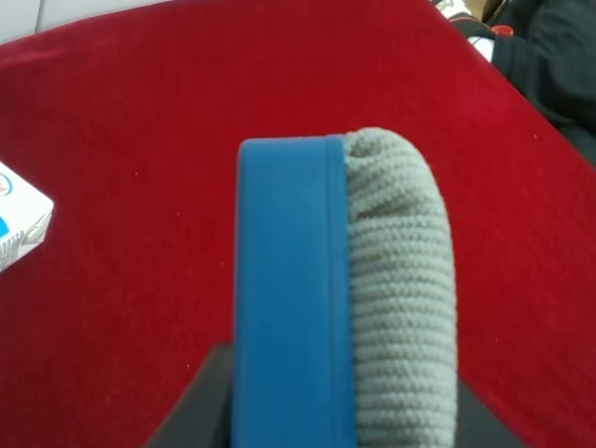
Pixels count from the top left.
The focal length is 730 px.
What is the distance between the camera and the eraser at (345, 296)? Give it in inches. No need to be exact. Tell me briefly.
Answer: The z-distance from the camera to the eraser at (345, 296) is 3 inches.
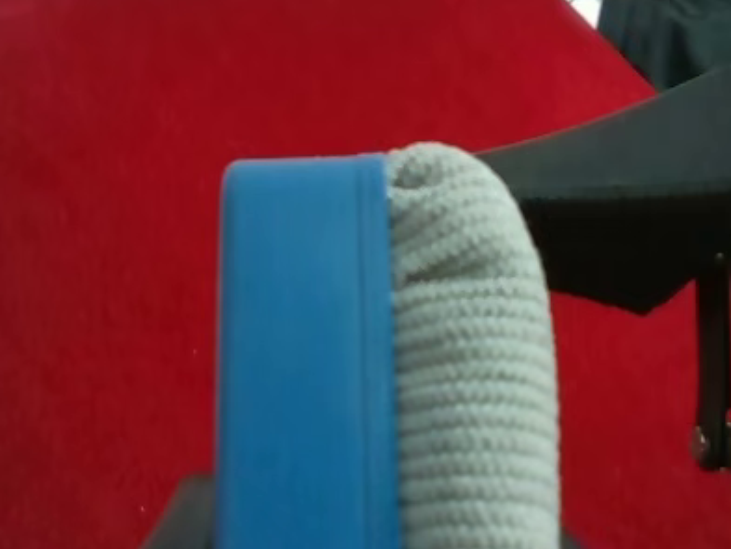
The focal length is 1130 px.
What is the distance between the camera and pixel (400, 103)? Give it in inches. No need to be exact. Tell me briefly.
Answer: The z-distance from the camera to pixel (400, 103) is 26 inches.
